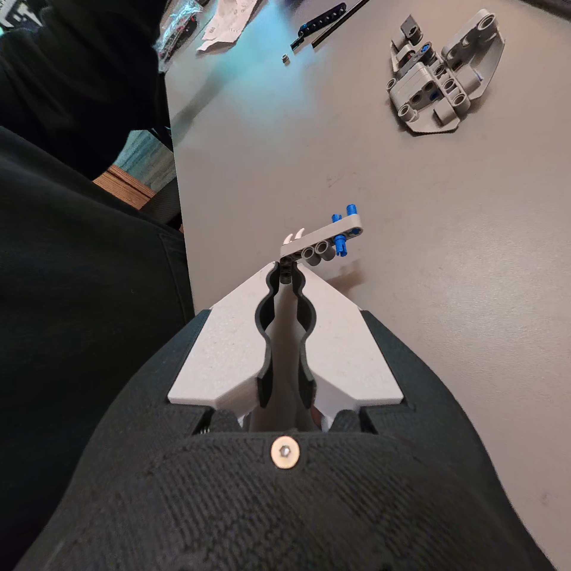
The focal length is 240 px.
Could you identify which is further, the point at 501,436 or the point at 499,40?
the point at 499,40

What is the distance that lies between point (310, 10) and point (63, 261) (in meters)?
0.385

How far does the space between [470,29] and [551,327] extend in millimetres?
164

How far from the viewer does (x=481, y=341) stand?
0.350ft

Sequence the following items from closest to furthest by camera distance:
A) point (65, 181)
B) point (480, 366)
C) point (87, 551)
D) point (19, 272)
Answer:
point (87, 551)
point (480, 366)
point (19, 272)
point (65, 181)

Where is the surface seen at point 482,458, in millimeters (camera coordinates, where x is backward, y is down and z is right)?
(-52, 38, 43)

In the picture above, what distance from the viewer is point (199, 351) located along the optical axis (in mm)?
77

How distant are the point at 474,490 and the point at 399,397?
0.021 m

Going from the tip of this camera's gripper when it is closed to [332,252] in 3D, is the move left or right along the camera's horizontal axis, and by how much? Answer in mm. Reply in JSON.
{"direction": "right", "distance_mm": 23}

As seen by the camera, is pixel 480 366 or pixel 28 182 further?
pixel 28 182

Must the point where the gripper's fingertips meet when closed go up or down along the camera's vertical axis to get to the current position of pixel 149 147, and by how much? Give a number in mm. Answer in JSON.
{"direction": "up", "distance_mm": 1465}

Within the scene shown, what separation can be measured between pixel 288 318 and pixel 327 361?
8.8 cm

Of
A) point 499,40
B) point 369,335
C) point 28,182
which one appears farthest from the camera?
point 28,182

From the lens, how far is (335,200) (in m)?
0.175

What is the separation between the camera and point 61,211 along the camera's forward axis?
0.618ft

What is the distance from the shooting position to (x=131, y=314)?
0.608 ft

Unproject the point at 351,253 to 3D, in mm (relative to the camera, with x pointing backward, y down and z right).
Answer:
(-154, -21, 43)

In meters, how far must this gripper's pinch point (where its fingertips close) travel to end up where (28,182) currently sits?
0.208

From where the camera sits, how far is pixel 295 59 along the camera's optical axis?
0.269 metres

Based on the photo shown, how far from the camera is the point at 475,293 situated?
4.48 inches

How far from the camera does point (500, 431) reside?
0.094 meters

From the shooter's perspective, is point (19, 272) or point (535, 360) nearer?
point (535, 360)

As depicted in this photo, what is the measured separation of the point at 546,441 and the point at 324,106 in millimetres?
263

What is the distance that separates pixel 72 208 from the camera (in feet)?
0.647

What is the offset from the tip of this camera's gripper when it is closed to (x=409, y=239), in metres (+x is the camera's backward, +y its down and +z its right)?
(0.014, -0.012, 0.071)

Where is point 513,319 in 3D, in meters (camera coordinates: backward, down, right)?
(-0.104, 0.015, 0.099)

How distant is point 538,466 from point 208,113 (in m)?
0.447
